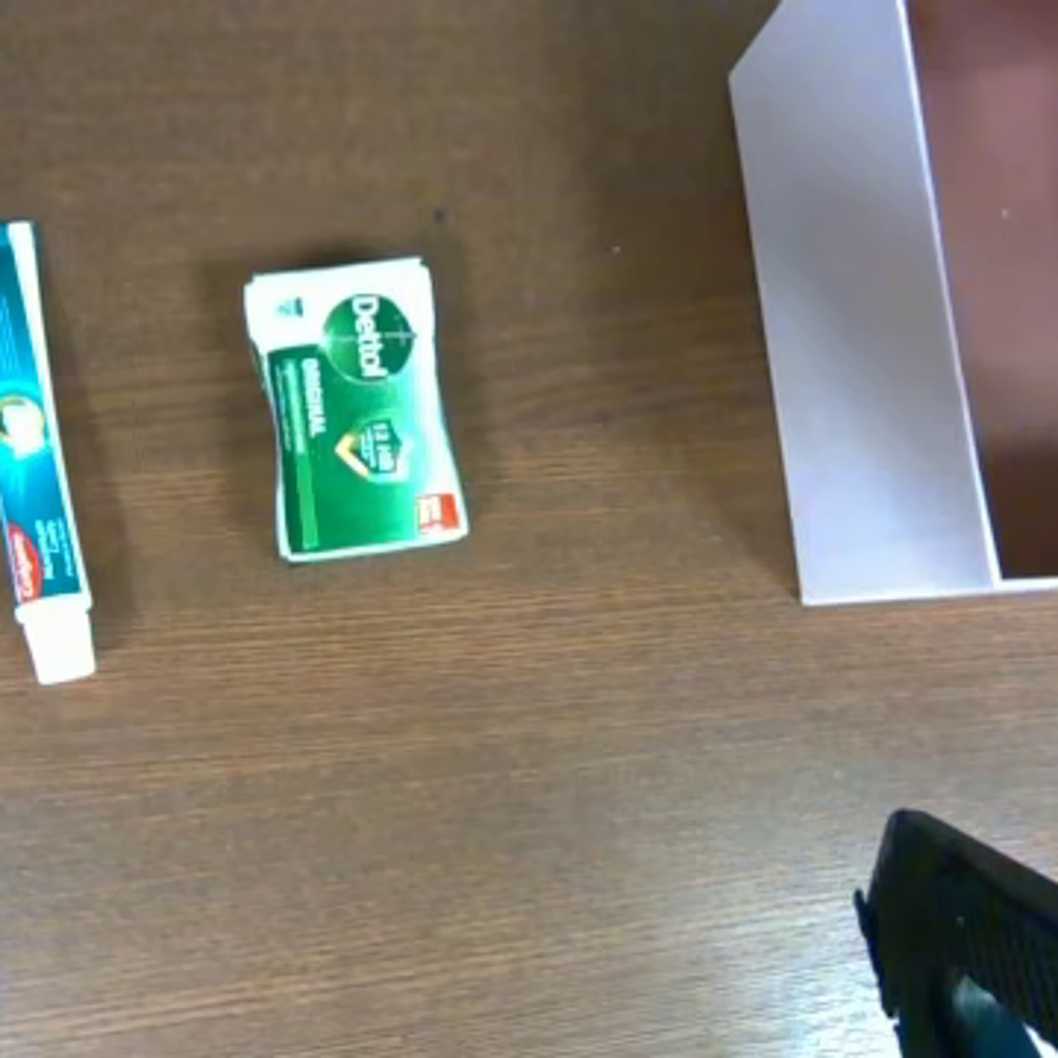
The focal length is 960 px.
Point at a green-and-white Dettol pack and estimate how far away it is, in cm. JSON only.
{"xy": [339, 321], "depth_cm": 28.2}
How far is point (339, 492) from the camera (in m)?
0.275
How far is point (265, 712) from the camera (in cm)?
29.4
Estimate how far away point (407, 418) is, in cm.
28.0
